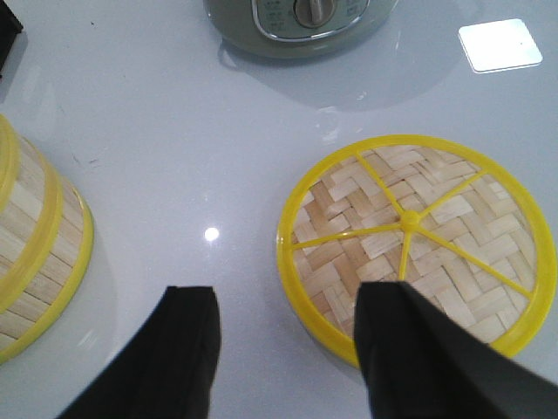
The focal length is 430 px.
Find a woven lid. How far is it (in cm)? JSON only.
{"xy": [419, 209], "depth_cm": 34.8}
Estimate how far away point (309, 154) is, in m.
0.445
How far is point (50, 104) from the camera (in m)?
0.548
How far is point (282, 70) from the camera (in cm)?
52.0
